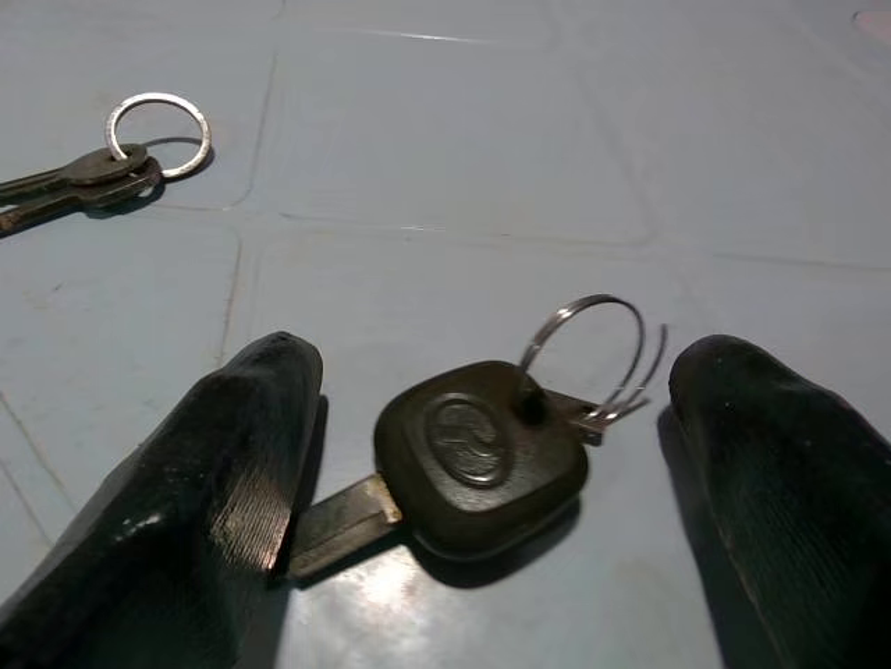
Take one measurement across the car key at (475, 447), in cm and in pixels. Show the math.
Actual size ≈ 3.1 cm
Edges: (438, 376), (524, 539)
Size in the image = √((524 - 438)² + (539 - 376)²) = 184 px
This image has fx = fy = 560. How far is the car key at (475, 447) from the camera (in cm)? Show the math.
Distance from the camera = focal length × actual size / size in the image = 560 × 3.1 / 184 = 9.4 cm
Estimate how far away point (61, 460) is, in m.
0.10
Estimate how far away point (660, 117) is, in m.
0.19
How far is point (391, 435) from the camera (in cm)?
9.5
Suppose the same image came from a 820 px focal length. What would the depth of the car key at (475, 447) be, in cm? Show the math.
Distance from the camera = focal length × actual size / size in the image = 820 × 3.1 / 184 = 13.8 cm
